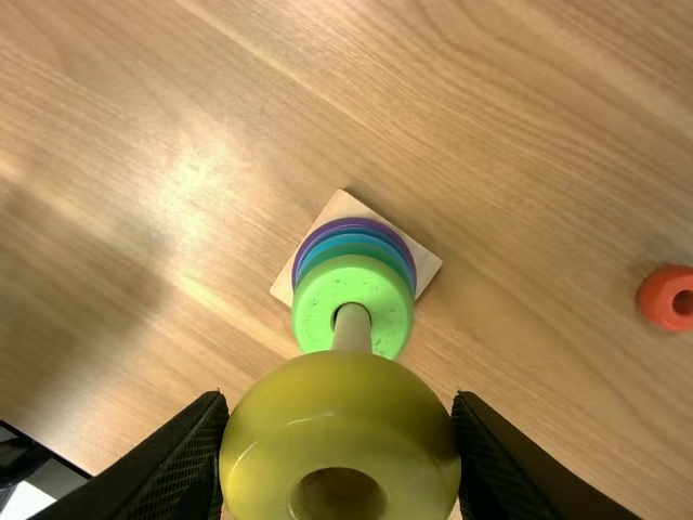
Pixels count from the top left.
(1) What's the camera's distance to the spot at column 293, row 182?
Solution: Around 29 centimetres
(2) Camera-wise, the spot at column 595, row 353 or the spot at column 459, row 476, which is closer?
Solution: The spot at column 459, row 476
(3) Give the 3D distance separating the spot at column 54, row 109 and the spot at column 219, row 39.
Solution: Around 13 centimetres
(4) what depth is the spot at column 219, row 39 at
Solution: Around 27 centimetres
(5) What's the as-the-crow-flies distance from the spot at column 444, row 248 to the spot at column 293, row 182?
Solution: Around 11 centimetres
